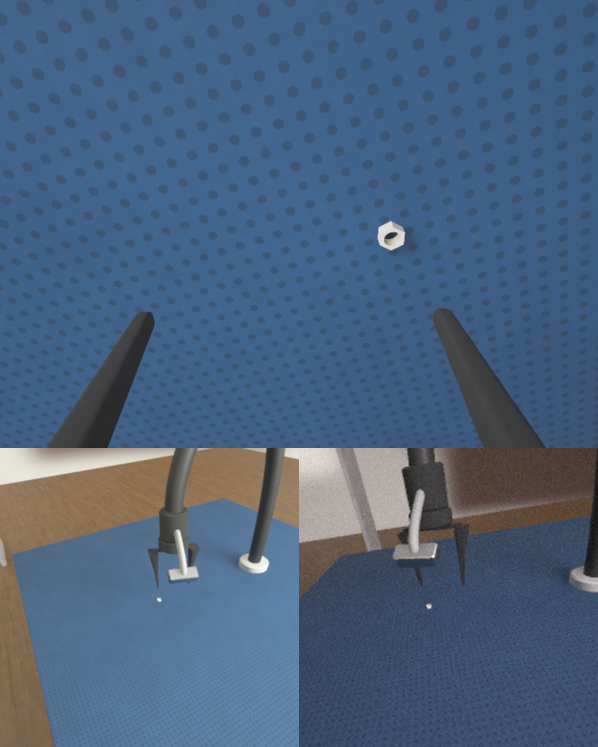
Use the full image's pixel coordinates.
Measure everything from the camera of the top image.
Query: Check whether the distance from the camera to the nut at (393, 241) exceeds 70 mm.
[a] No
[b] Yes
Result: [b] Yes
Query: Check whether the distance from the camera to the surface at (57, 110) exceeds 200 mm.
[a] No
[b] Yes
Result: [a] No
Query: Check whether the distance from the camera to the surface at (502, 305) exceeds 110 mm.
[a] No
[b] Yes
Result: [b] Yes
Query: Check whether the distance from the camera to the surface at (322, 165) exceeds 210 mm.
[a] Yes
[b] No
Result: [b] No
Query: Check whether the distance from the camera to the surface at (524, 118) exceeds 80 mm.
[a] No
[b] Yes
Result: [b] Yes
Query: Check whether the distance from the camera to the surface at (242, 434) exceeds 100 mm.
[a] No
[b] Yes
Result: [b] Yes
